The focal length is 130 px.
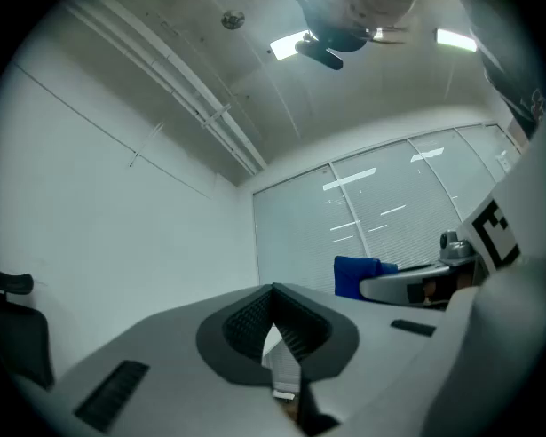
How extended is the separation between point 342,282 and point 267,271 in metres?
1.300

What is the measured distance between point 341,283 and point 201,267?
121.7cm

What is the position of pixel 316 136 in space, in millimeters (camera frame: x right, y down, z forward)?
(630, -1195, 1719)

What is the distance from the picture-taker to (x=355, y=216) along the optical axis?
3.764ft

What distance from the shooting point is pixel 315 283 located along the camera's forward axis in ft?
3.651

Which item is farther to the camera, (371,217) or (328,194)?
(328,194)

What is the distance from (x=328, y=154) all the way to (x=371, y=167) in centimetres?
55.3

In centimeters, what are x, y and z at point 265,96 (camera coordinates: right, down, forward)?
(-11.3, -187.6, 163.4)

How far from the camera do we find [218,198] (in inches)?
61.81

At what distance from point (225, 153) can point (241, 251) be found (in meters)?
1.588

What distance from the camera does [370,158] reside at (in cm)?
125.4

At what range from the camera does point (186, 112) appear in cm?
133.5

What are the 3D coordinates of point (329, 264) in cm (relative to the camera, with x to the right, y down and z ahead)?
(50.9, 41.2, 111.9)

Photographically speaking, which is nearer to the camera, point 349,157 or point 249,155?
point 349,157

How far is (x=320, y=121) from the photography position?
71.11 inches

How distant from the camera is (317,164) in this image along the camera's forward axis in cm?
151.1

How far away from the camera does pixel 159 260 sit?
0.763 m

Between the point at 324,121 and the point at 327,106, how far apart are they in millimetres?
290

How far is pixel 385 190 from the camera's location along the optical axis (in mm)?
1081

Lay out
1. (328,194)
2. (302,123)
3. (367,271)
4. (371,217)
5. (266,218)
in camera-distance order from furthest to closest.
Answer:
1. (302,123)
2. (266,218)
3. (328,194)
4. (371,217)
5. (367,271)

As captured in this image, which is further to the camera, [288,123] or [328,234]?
[288,123]

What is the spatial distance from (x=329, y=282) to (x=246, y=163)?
172.2 cm

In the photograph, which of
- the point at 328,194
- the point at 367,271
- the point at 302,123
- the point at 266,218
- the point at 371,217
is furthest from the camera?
the point at 302,123
